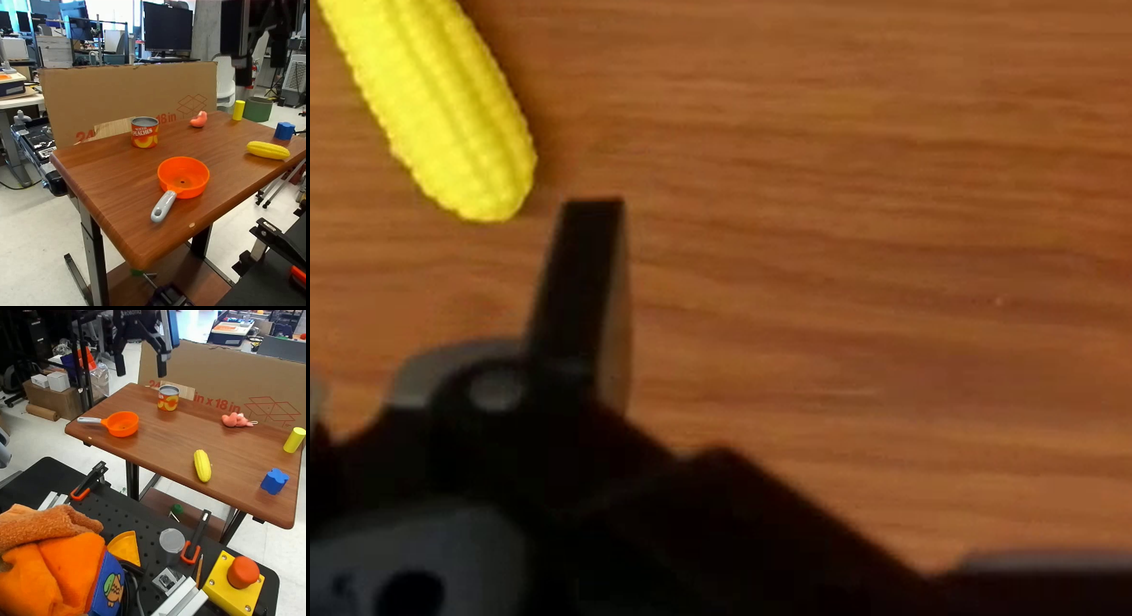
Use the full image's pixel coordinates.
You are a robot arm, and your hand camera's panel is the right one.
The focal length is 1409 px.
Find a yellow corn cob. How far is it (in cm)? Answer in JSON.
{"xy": [424, 60], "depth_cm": 35.0}
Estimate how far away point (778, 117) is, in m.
0.363
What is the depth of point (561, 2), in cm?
37.1
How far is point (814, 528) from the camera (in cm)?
9.2
